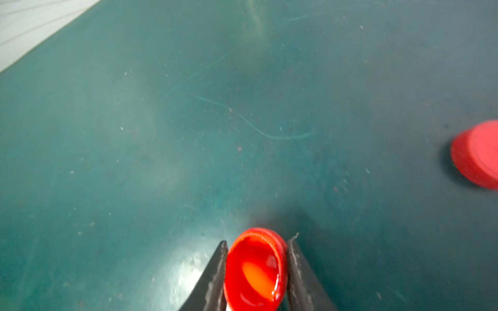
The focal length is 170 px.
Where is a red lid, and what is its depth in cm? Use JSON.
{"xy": [255, 286], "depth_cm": 8.2}
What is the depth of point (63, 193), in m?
0.16
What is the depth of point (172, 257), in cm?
12.0
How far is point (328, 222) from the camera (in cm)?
10.8
